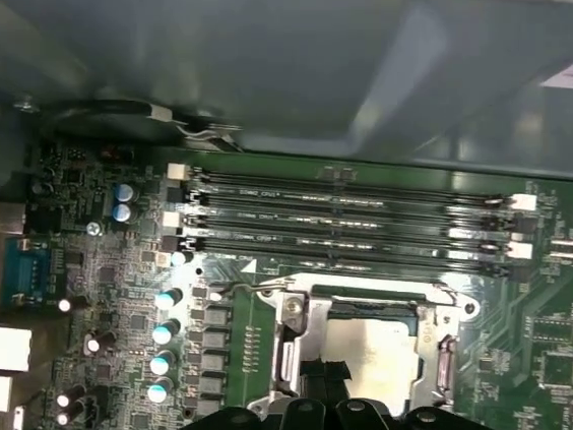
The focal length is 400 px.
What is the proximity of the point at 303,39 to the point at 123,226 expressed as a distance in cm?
14.1

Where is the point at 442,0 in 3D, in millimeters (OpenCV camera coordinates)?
(24, -33, 62)

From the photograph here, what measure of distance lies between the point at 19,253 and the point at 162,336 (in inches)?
2.95

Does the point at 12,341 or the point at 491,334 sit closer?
the point at 12,341

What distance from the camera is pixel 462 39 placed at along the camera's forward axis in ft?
0.234

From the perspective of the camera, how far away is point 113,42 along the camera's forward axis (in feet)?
0.311

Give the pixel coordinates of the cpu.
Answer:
(376, 346)

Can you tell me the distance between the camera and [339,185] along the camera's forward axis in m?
0.187

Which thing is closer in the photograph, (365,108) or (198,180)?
(365,108)

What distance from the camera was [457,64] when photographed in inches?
3.20

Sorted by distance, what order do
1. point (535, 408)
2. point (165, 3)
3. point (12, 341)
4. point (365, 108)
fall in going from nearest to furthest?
point (165, 3) < point (365, 108) < point (12, 341) < point (535, 408)

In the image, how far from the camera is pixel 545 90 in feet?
0.287

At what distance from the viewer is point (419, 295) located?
7.23 inches

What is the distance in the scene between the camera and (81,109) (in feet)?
0.427

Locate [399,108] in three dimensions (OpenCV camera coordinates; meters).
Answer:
(0.032, -0.030, 0.113)

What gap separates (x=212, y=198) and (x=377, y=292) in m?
0.087

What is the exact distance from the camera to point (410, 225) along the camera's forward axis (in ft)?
0.606

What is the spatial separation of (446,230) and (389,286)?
3.7cm
